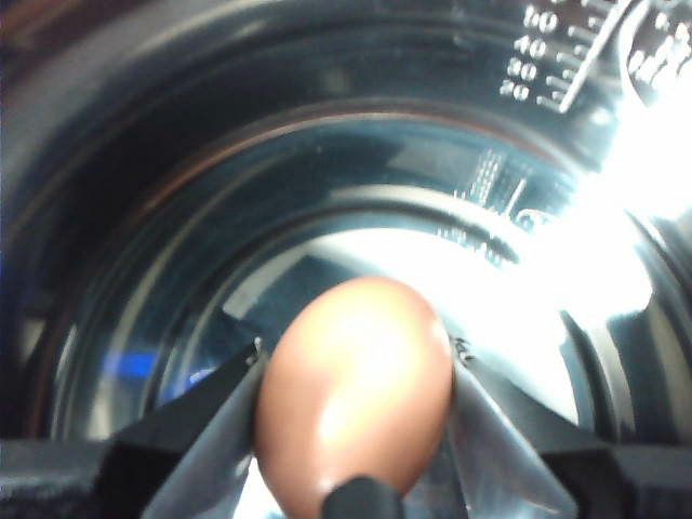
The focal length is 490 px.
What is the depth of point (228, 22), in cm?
11.8
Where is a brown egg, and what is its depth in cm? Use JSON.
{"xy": [357, 388], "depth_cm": 9.9}
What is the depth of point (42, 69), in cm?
10.8
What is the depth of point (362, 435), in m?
0.095
